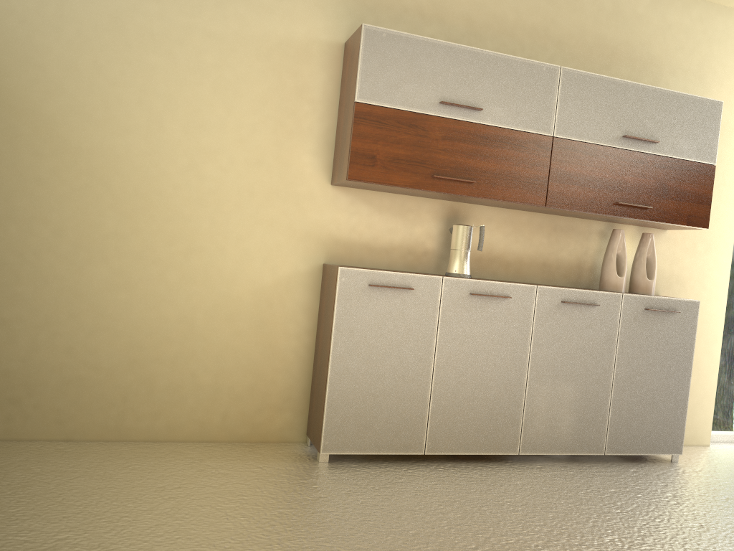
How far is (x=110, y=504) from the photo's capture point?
253cm

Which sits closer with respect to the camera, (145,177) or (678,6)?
(145,177)

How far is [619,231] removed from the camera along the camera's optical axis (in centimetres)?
389

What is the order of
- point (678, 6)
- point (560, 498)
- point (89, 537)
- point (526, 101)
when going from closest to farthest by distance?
point (89, 537) → point (560, 498) → point (526, 101) → point (678, 6)

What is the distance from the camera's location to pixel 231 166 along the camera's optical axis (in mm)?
3374

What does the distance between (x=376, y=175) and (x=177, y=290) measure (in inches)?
47.3

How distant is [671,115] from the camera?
12.4 feet

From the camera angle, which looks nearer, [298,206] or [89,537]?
[89,537]

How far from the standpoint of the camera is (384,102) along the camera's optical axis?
10.6 feet

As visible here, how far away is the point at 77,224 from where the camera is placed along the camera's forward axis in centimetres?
317

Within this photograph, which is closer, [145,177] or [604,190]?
[145,177]

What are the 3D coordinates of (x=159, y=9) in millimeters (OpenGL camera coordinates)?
(-1052, 1347, -3223)

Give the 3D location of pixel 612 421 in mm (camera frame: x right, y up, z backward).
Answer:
(1460, -868, -3781)

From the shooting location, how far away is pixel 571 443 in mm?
3704

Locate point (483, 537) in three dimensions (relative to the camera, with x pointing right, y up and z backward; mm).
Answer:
(472, -1058, -2575)

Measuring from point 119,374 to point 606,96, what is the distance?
3.08 m

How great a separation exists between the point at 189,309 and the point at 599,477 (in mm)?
2411

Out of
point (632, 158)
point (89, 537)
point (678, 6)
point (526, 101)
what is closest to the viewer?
point (89, 537)

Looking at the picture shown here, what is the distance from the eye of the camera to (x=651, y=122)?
3.73 m

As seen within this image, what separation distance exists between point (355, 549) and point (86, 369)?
1.72 m

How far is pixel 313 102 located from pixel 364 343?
1339mm

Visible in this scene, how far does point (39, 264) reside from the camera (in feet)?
10.3

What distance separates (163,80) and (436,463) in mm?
2474
